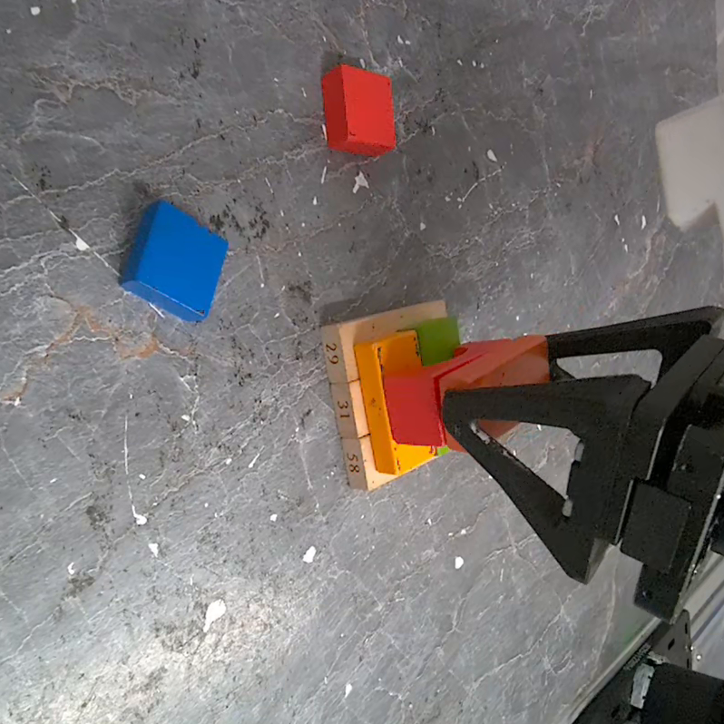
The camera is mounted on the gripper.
Horizontally in the photo, is the path from the blue wooden cube at (172, 267) to the red cube at (354, 89) to the right or to the left? -> right
To get the blue wooden cube at (172, 267) onto the red cube at (354, 89), is the required image direction down or up? -> up
Is the red cube at (354, 89) too wide relative to a 0.045 meters gripper opening? (Y/N) -> N
